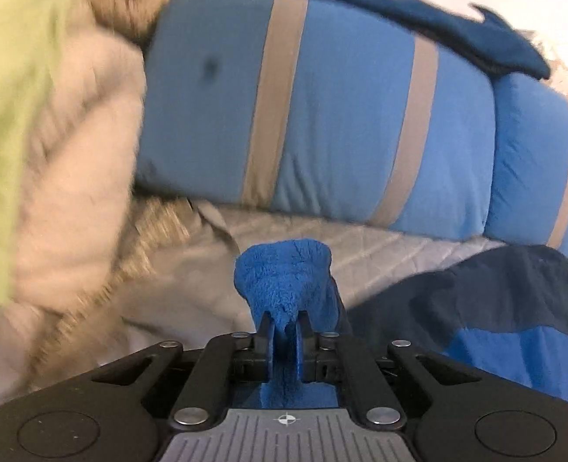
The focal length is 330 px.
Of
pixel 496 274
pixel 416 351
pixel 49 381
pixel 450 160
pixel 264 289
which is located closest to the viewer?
pixel 416 351

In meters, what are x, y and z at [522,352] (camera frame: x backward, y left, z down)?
(-0.296, -0.288, 0.142)

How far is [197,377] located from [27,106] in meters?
0.217

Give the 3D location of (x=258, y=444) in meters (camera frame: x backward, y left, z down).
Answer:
(-0.051, 0.005, 0.039)

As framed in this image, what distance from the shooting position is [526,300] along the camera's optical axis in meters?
0.336

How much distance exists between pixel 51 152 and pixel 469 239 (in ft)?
2.060

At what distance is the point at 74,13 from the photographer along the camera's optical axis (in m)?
0.257

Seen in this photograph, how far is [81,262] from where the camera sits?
0.970 feet

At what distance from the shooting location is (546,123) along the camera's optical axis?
432mm

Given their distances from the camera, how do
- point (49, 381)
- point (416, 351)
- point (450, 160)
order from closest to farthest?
point (416, 351), point (49, 381), point (450, 160)

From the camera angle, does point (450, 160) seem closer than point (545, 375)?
No

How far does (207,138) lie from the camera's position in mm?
403

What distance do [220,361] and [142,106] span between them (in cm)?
38.8

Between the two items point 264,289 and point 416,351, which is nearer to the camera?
point 416,351

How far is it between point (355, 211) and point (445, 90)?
241 mm

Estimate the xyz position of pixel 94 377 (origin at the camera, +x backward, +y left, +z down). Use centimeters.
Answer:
(-6.8, 4.9, 3.7)

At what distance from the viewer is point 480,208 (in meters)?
0.492

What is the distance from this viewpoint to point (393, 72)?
410 mm

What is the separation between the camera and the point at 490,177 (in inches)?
19.12

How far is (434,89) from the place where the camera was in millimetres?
426

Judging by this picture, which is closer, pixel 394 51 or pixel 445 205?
pixel 394 51

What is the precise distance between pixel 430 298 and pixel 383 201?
179 millimetres

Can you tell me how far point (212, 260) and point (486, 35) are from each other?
0.584m
